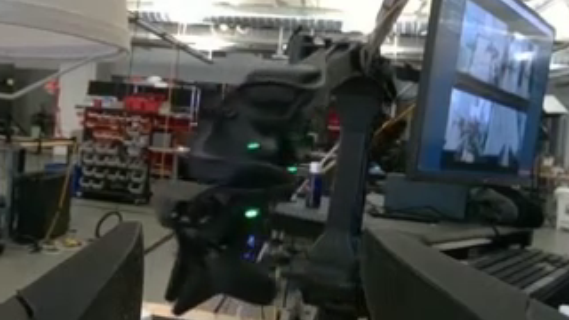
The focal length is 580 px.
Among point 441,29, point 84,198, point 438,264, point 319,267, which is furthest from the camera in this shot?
point 84,198

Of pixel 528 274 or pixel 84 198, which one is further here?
pixel 84 198

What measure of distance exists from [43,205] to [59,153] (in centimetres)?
75.2

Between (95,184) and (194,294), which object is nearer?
(194,294)

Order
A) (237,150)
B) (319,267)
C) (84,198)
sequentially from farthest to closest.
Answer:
(84,198) → (319,267) → (237,150)

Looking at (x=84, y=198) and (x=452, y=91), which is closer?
(x=452, y=91)

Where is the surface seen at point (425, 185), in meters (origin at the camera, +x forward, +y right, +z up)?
(1.423, 0.327, -0.060)

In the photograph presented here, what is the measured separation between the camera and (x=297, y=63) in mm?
600

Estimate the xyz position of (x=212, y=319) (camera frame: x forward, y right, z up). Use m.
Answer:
(0.932, -0.119, -0.258)

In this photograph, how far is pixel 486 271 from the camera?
111.1cm

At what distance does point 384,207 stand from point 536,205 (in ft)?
1.17

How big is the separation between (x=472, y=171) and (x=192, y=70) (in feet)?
15.25

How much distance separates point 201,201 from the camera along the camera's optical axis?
20.65 inches

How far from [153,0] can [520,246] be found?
4778 mm

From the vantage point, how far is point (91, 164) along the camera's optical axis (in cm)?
536.0

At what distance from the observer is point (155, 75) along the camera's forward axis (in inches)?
220.41

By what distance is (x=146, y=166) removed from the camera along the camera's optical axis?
552.1cm

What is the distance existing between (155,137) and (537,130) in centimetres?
436.7

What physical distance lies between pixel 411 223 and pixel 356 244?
0.60m

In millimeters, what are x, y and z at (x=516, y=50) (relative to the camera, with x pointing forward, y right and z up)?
(1460, 548, 263)

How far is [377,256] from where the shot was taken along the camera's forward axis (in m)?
0.10

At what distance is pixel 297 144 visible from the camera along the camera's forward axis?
0.56 metres

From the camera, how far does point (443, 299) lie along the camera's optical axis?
82 mm
